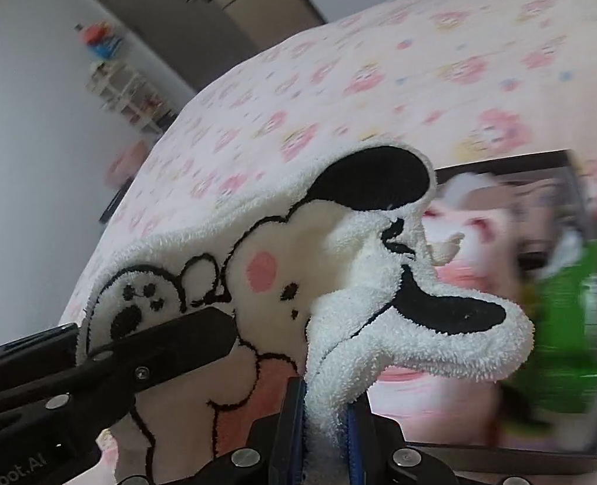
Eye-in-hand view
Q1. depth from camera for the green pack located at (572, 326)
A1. 0.16 m

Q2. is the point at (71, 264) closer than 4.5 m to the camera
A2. yep

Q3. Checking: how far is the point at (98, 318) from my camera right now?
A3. 0.11 m

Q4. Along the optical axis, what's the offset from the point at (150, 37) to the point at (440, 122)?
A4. -2.03 m

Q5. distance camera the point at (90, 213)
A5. 2.24 m

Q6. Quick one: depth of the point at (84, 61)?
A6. 2.17 m

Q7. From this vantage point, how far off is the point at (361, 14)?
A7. 0.95 m

